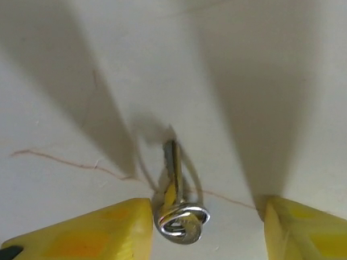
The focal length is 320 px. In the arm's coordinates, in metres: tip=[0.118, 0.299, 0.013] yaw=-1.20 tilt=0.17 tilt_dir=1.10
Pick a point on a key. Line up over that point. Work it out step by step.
Key: at (178, 200)
Spot straight below the gripper: (209, 214)
Offset right in the picture ≈ -0.009 m
Offset up in the picture ≈ 0.005 m
Picture right, in the arm's axes = (cos(yaw), sin(yaw)) = (cos(-1.20), sin(-1.20)) = (0.362, -0.932)
Picture up, in the arm's axes = (-sin(yaw), cos(yaw)) = (0.932, 0.362)
Move = offset right * picture right + offset up * picture up = -0.009 * (0.362, -0.932) + 0.005 * (0.932, 0.362) = (0.001, 0.010) m
New position = tip + move = (0.118, 0.299) + (0.001, 0.010) = (0.119, 0.309) m
Distance to move = sqrt(0.001^2 + 0.010^2) = 0.010 m
Already lined up (within 0.02 m)? 0.010 < 0.02, so yes
